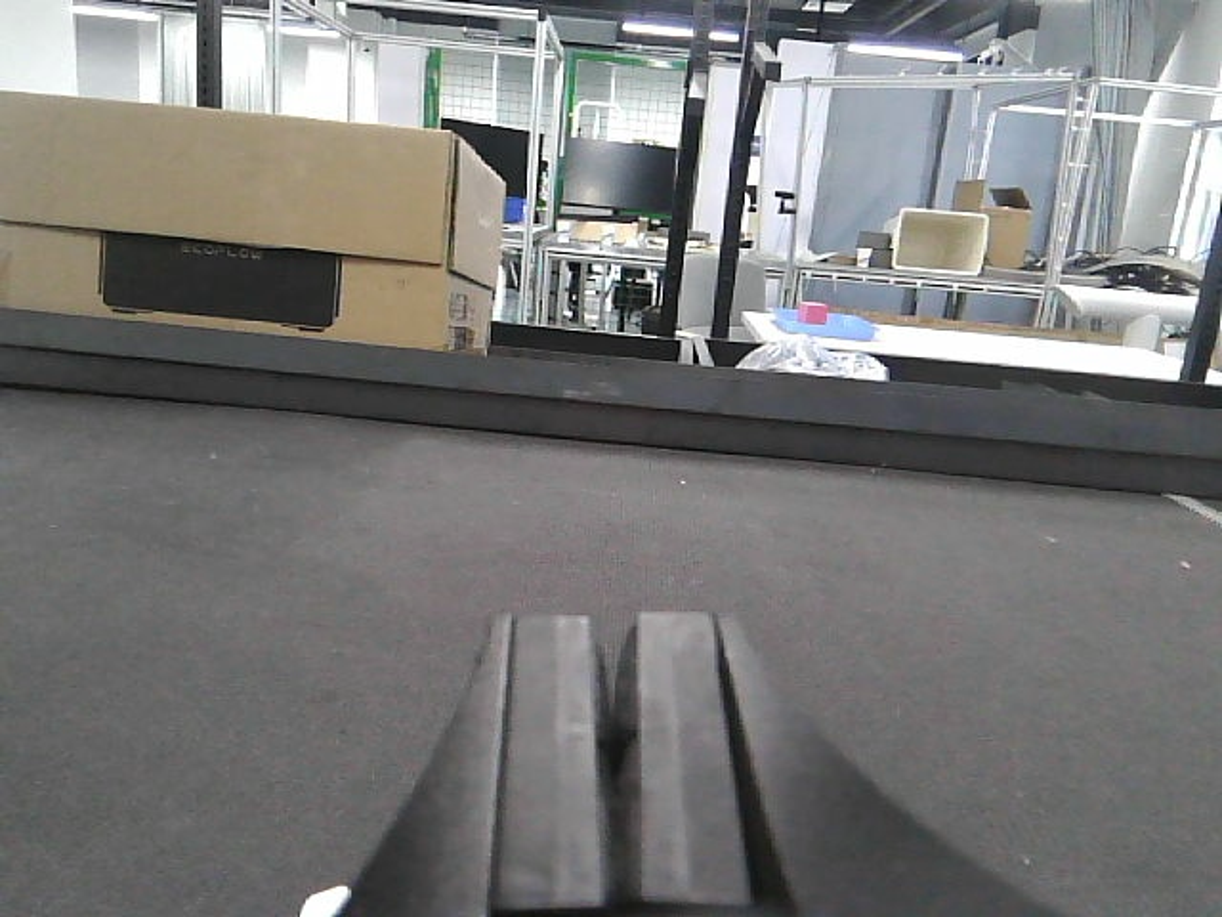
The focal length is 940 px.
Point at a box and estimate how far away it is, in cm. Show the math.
Position in the image: (205, 218)
Endpoints: (235, 330), (256, 115)
Size in the image = √((256 - 235)² + (330 - 115)²) = 216 px
Physical size ≈ 21.1 cm
Depth = focal length × physical size / size in the image = 940 × 21.1 / 216 = 91.8 cm
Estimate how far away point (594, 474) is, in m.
0.831
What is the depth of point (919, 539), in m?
0.737
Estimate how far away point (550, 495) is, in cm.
76.5
